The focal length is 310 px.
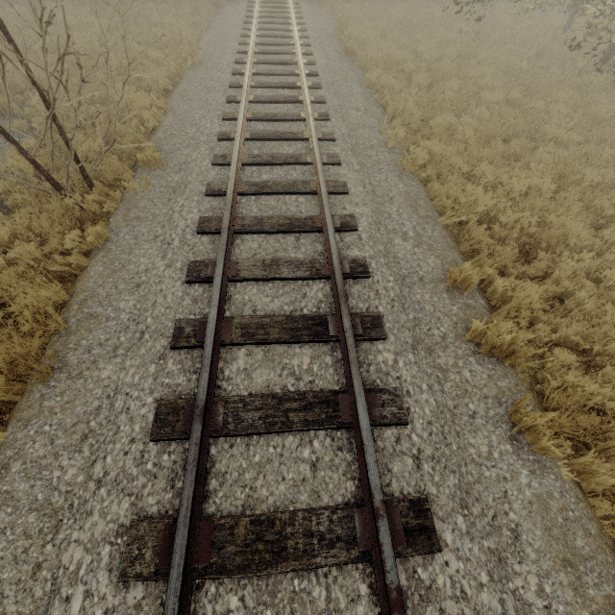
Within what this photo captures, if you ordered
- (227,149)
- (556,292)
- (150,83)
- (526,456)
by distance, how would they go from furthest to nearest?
(150,83)
(227,149)
(556,292)
(526,456)

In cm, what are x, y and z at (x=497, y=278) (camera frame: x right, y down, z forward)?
(298, -46, 484)

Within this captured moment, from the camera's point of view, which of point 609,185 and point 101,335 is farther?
point 609,185

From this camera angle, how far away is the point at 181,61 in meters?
10.0

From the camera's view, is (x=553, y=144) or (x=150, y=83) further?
(x=150, y=83)

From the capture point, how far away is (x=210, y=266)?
166 inches

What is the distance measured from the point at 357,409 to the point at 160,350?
2277mm

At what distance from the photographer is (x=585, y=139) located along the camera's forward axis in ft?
26.6

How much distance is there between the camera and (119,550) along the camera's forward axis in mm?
2438

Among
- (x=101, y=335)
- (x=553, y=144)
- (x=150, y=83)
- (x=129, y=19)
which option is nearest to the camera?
(x=101, y=335)

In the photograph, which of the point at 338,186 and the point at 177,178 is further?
the point at 177,178

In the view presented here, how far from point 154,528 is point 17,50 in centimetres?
613

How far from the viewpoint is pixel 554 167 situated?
6.25 metres

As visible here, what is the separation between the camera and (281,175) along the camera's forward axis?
5770 millimetres

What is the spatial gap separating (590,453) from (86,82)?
803 cm

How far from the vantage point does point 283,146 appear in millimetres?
6430

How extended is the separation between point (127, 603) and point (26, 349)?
254 centimetres

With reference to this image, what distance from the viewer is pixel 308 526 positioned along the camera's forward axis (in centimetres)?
252

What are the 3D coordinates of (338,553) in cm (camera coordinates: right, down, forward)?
(25, 194, 242)

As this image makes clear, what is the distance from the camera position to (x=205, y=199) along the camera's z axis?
206 inches

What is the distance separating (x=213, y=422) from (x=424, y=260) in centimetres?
370

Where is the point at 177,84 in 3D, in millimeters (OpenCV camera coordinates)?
(-4003, -6868, 9453)

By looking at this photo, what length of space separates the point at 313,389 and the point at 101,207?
5158 mm
